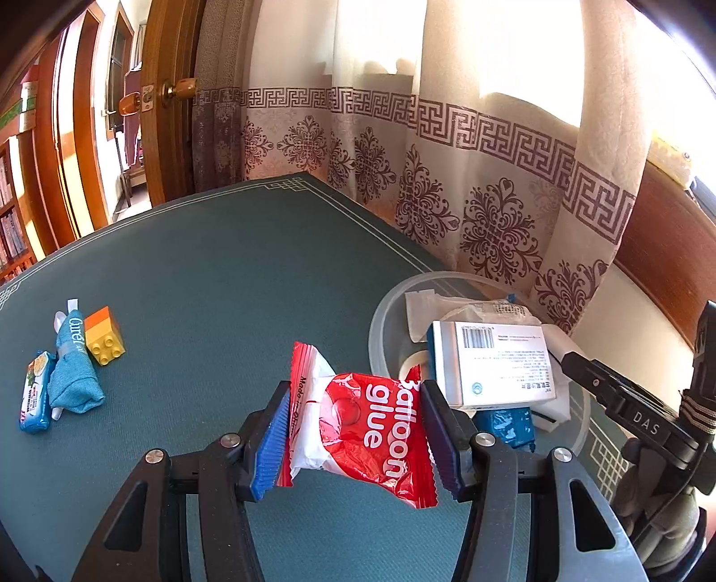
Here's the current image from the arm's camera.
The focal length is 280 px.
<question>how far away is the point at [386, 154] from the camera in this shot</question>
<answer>15.3 in</answer>
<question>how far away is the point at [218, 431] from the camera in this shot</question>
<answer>6.6 in</answer>
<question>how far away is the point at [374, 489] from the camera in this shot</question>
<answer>6.2 in</answer>
